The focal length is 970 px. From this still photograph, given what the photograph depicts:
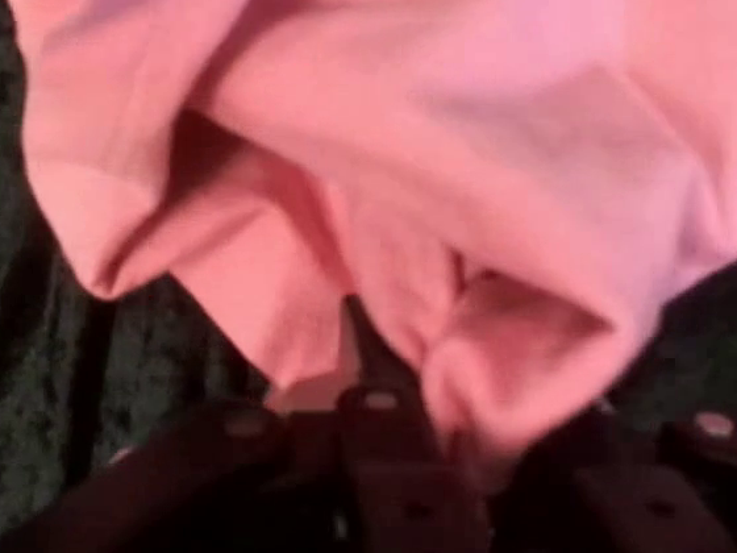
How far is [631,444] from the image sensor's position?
0.418 feet

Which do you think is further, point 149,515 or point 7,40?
point 7,40

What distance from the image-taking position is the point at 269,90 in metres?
0.14

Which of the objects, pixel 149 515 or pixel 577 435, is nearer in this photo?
pixel 149 515

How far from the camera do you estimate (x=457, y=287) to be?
5.70 inches

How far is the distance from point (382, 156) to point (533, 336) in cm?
3.1

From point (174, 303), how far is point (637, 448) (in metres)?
0.14

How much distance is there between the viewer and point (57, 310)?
0.785 ft

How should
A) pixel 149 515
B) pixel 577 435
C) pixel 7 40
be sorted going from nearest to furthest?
1. pixel 149 515
2. pixel 577 435
3. pixel 7 40

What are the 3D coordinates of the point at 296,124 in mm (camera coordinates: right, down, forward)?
(-10, -21, 134)

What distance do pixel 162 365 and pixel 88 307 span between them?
24mm

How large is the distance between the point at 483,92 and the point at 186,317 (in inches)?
4.89

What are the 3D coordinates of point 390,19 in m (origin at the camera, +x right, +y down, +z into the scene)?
(0.003, -0.036, 0.133)

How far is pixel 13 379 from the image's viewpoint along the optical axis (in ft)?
0.81

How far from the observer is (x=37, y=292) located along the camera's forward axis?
0.787ft

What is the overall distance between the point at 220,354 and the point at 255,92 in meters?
0.11

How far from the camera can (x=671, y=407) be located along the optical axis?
0.22 m

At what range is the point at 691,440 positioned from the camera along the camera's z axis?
129 millimetres

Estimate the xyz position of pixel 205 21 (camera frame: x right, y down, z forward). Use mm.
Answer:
(-23, -36, 133)

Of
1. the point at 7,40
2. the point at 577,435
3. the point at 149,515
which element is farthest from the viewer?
the point at 7,40

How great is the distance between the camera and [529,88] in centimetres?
13.3
